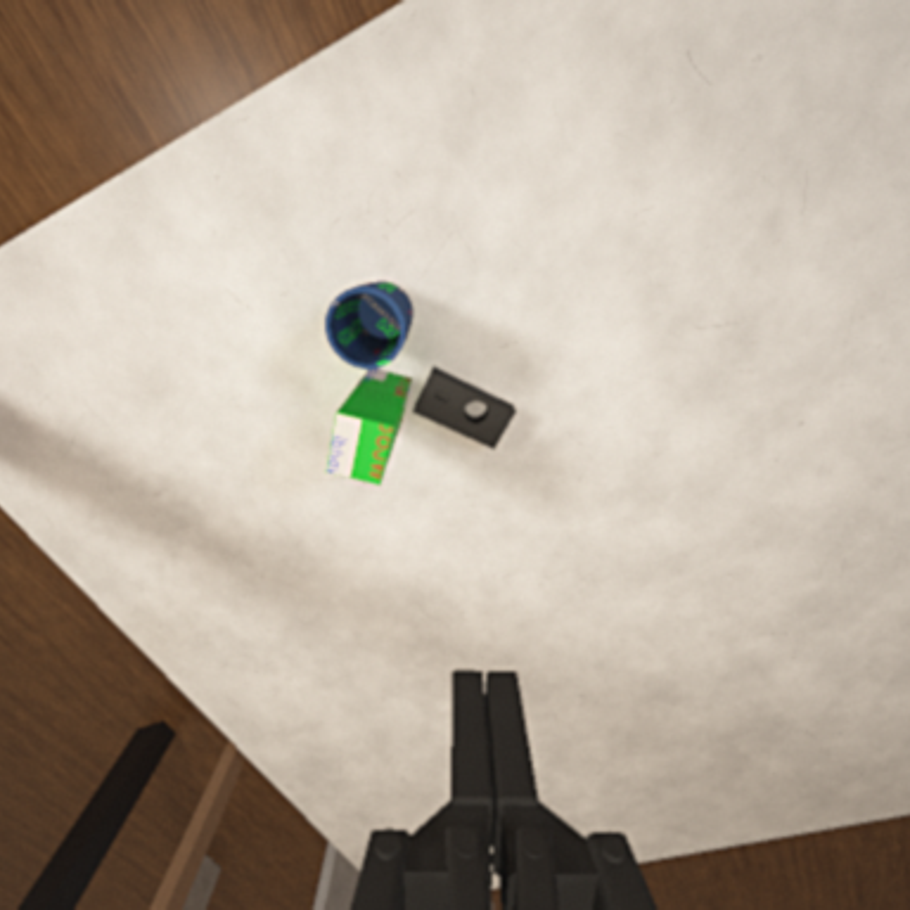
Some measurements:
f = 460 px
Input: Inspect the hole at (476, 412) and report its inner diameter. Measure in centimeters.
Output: 1.9 cm
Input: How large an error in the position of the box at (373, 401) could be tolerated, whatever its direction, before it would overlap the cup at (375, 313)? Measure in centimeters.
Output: 2.0 cm
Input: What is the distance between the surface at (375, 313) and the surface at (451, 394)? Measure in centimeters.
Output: 8.6 cm
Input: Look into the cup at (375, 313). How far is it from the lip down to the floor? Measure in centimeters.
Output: 7.5 cm
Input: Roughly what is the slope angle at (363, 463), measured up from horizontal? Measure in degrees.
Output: 0 degrees
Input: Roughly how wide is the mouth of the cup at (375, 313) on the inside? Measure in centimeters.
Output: 4.5 cm
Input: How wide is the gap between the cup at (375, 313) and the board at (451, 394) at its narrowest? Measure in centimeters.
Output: 3.3 cm
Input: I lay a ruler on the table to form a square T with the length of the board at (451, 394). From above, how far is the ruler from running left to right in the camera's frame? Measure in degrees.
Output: 66 degrees
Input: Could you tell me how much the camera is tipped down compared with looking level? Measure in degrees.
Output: 65 degrees
